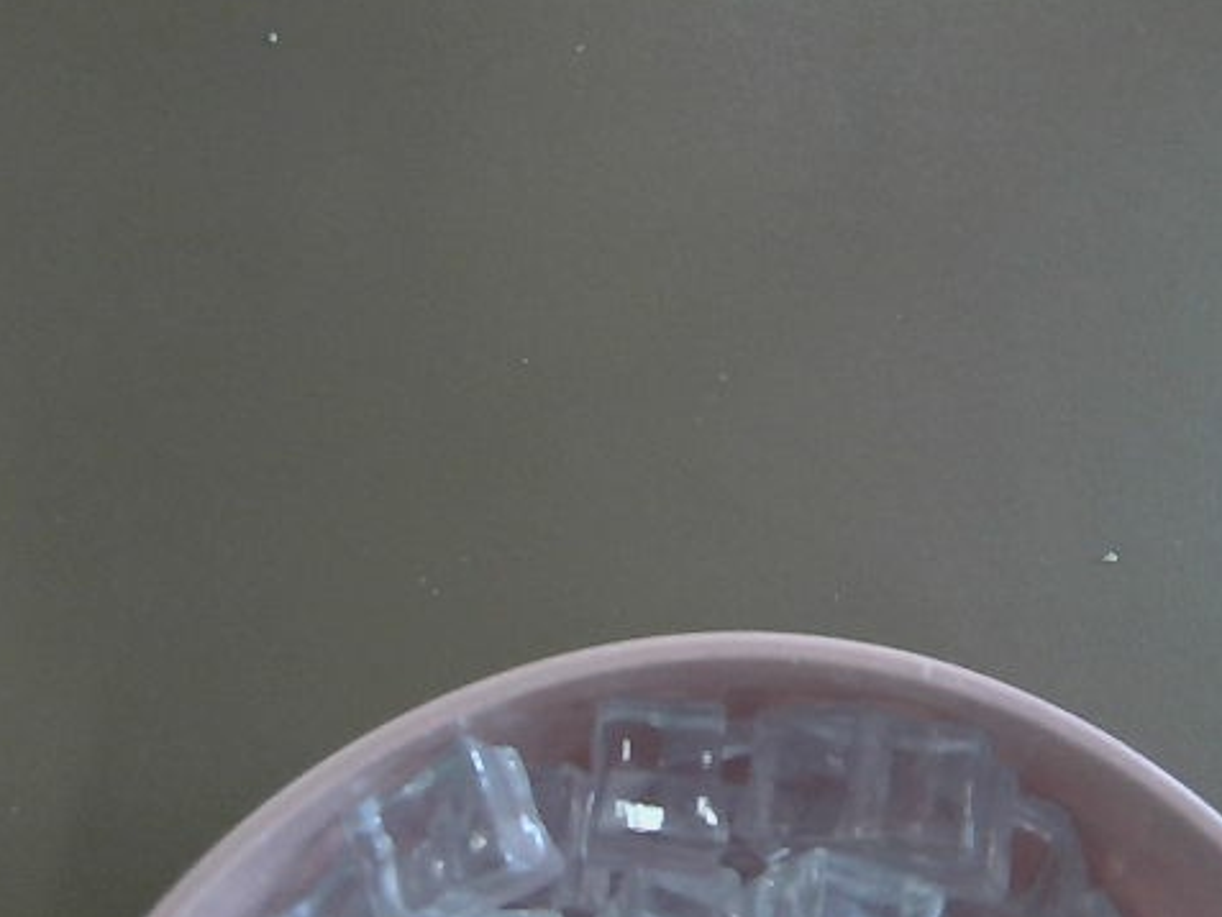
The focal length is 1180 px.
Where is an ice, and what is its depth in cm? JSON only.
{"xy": [452, 843], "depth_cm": 18.3}
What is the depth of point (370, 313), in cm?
27.0
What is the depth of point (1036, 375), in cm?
27.5
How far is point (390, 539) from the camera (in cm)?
26.3
